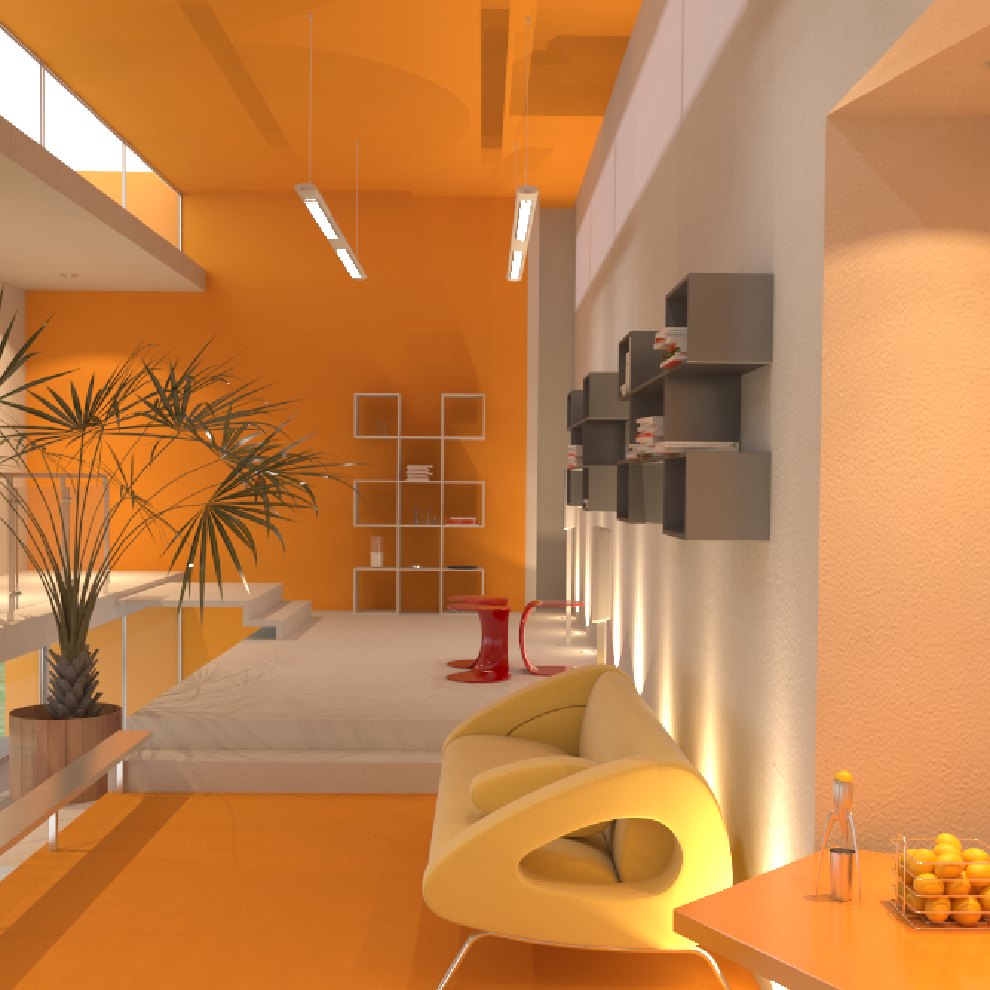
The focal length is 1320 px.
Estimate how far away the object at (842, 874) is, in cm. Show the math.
Edges: (842, 847), (842, 902)
Physical size ≈ 12.2 cm
Size in the image = 902 - 847 = 55 px
Depth = focal length * physical size / size in the image = 1320 * 12.2 / 55 = 292.8 cm
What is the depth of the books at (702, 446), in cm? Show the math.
Edges: (655, 447), (739, 445)
Physical size ≈ 26.6 cm
Size in the image = sqrt((739 - 655)^2 + (447 - 445)^2) = 84 px
Depth = focal length * physical size / size in the image = 1320 * 26.6 / 84 = 418.0 cm
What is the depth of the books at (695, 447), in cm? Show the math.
Edges: (653, 449), (738, 445)
Physical size ≈ 26.8 cm
Size in the image = sqrt((738 - 653)^2 + (449 - 445)^2) = 85 px
Depth = focal length * physical size / size in the image = 1320 * 26.8 / 85 = 416.2 cm
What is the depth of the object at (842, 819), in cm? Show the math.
Edges: (839, 771), (839, 901)
Physical size ≈ 28.8 cm
Size in the image = 901 - 771 = 130 px
Depth = focal length * physical size / size in the image = 1320 * 28.8 / 130 = 292.4 cm
